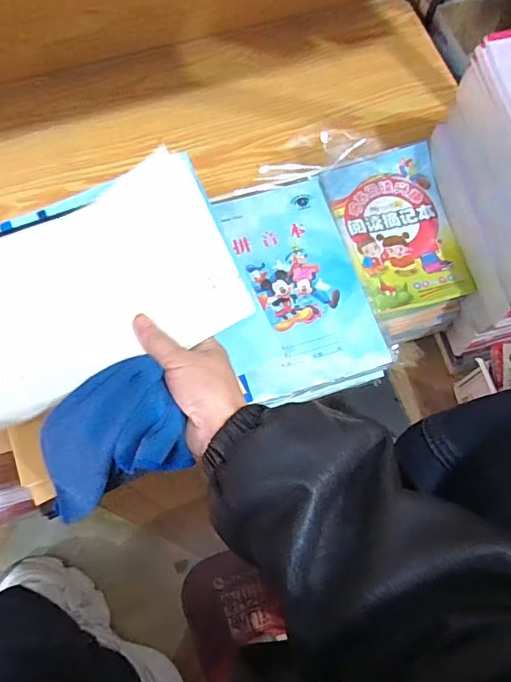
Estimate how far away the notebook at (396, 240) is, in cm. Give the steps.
Edges: (371, 157), (422, 308)
Physical span ≈ 19.8 cm
Span in pixels = √((422 - 371)² + (308 - 157)²) = 159 px
Focal length ≈ 500 px
Distance = focal length · physical span / span in pixels = 500 · 19.8 / 159 = 62.3 cm
